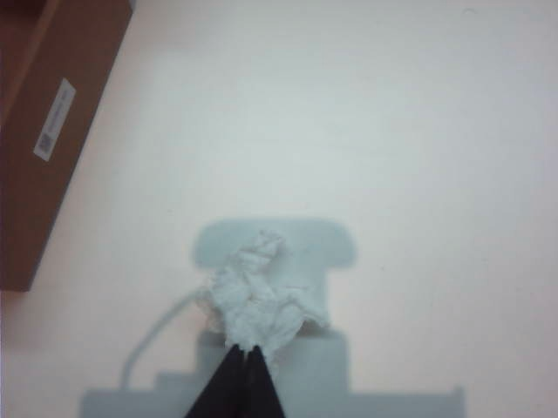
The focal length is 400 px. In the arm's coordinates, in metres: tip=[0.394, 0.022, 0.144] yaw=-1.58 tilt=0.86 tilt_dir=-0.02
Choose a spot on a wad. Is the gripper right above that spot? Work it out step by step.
Wad: at (256, 300)
Going straight down, the gripper lands at: (264, 347)
Offset right in the image ~ -0.005 m
Offset up in the image ~ 0.021 m
Image right, in the arm's axes = (cos(yaw), sin(yaw)) = (cos(-1.58), sin(-1.58)) = (-0.009, -1.000)
Image up, in the arm's axes = (-sin(yaw), cos(yaw)) = (1.000, -0.009)
Move = offset right * image right + offset up * image up = -0.005 * (-0.009, -1.000) + 0.021 * (1.000, -0.009) = (0.021, 0.005) m
Target = tip + move = (0.394, 0.022) + (0.021, 0.005) = (0.415, 0.027) m
Distance to move = sqrt(0.021**2 + 0.005**2) = 0.022 m
Lined up (within 0.02 m)? 0.022 >= 0.02, so no
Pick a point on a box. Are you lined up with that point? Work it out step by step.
Box: at (48, 130)
Going straight down, the gripper lands at: (264, 347)
Offset right in the image ~ -0.110 m
Offset up in the image ~ 0.101 m
Image right, in the arm's axes = (cos(yaw), sin(yaw)) = (cos(-1.58), sin(-1.58)) = (-0.009, -1.000)
Image up, in the arm's axes = (-sin(yaw), cos(yaw)) = (1.000, -0.009)
Move = offset right * image right + offset up * image up = -0.110 * (-0.009, -1.000) + 0.101 * (1.000, -0.009) = (0.102, 0.109) m
Target = tip + move = (0.394, 0.022) + (0.102, 0.109) = (0.496, 0.131) m
Distance to move = sqrt(0.102**2 + 0.109**2) = 0.149 m
Lined up (within 0.02 m)? 0.149 >= 0.02, so no
